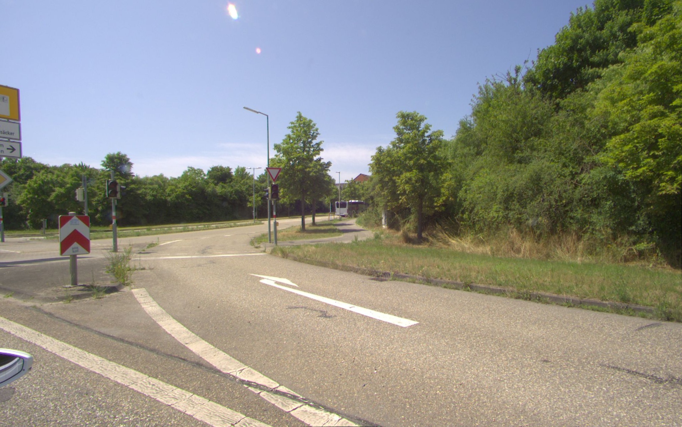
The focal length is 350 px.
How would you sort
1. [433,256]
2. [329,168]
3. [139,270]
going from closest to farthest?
[139,270], [433,256], [329,168]

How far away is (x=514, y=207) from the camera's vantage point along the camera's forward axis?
45.4 feet

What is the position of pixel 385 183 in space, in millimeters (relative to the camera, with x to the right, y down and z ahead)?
(2266, -1787, 17981)

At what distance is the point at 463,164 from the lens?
1916 centimetres

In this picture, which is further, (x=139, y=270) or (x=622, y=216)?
(x=622, y=216)

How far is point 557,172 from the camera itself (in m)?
12.9

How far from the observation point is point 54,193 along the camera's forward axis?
129 feet

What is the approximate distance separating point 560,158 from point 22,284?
17220 mm

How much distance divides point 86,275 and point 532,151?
57.0 feet

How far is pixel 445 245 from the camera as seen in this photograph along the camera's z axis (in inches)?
616

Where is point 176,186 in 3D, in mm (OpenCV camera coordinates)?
(-29706, -5737, 62628)

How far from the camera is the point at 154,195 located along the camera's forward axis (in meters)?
57.1

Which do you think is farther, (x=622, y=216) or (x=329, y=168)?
(x=329, y=168)

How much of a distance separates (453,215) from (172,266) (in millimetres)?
12993

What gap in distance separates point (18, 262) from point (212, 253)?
20.5 feet

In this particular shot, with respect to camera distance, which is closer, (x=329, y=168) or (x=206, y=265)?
(x=206, y=265)

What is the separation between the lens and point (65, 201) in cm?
4700

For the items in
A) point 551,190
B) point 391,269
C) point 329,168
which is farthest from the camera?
point 329,168

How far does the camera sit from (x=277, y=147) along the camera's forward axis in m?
27.2

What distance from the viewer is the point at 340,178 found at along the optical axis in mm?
53851

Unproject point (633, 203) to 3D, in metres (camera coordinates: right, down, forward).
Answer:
(9.36, -0.51, 11.19)

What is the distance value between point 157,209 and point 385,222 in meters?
47.4

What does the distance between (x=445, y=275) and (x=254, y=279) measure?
181 inches
